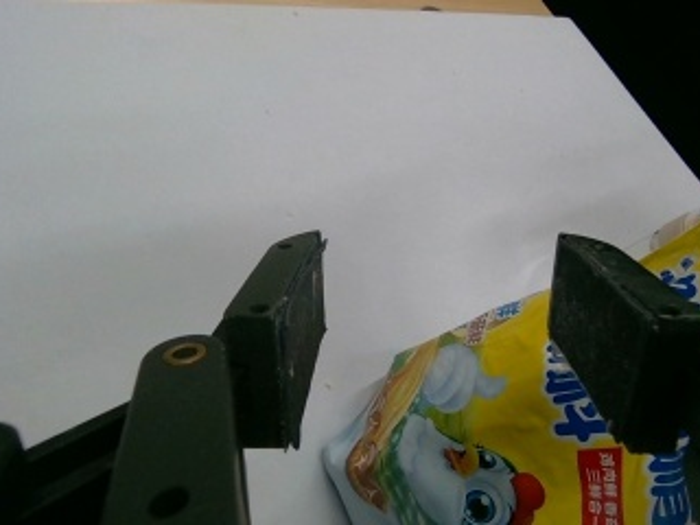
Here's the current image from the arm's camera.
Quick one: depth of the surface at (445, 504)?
15.1 cm or so.
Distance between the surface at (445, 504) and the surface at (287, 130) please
Around 22.6 cm.
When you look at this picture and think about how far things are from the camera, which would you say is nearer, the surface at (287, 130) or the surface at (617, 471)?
The surface at (617, 471), it seems.
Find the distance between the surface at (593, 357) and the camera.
About 8.4 cm.
